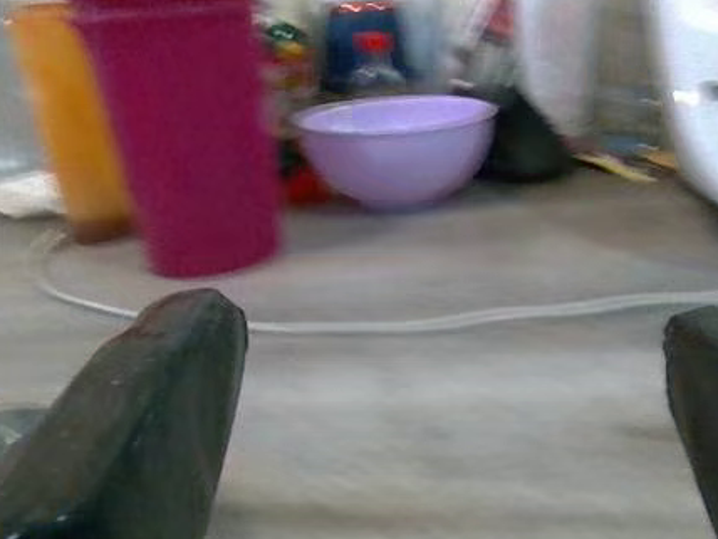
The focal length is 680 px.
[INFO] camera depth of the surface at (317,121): 500 millimeters
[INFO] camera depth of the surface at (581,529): 179 millimeters
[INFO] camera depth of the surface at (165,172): 376 millimeters
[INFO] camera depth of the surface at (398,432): 232 millimeters
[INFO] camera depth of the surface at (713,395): 83 millimeters
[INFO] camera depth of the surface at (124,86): 361 millimeters
